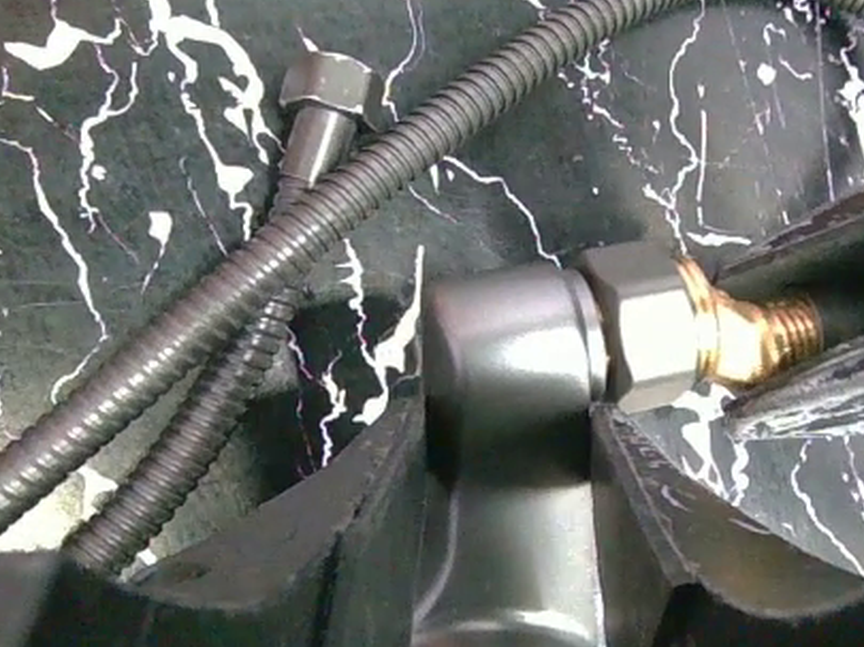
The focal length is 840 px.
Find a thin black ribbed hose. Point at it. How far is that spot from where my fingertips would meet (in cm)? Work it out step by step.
Where the fingertips would meet: at (508, 426), depth ≈ 14.9 cm
Thin black ribbed hose: at (105, 543), depth ≈ 18.9 cm
Ahead = object depth - fingertip depth = 18.9 - 14.9 = 4.0 cm
Right of the fingertips ≈ -9.3 cm
Down from the fingertips ≈ 3.2 cm
Distance = sqrt(ahead^2 + right^2 + down^2) = sqrt(4.0^2 + (-9.3)^2 + 3.2^2) = 10.6 cm
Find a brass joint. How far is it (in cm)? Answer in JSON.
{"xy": [752, 342], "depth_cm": 15.1}
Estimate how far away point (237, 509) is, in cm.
20.3
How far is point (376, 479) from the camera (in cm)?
10.5
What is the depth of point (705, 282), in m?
0.15
